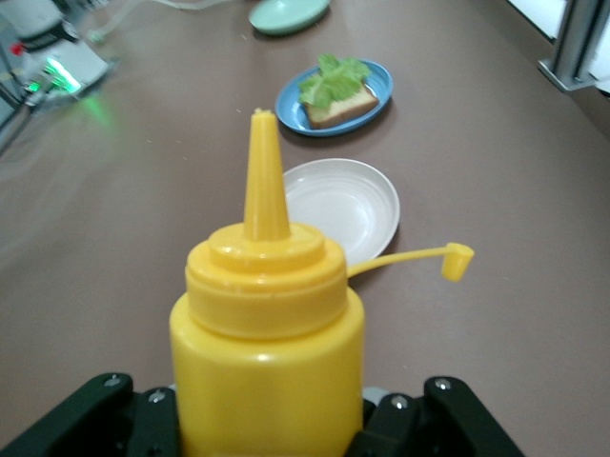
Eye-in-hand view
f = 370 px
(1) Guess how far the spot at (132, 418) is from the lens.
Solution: 10.1cm, roughly.
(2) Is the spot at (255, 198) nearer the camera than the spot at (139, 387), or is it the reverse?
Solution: Should be the spot at (255, 198).
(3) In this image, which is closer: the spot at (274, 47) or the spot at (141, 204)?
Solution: The spot at (141, 204) is nearer the lens.
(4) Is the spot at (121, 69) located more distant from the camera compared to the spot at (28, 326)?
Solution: yep
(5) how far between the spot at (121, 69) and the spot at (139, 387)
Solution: Just about 89.5cm.
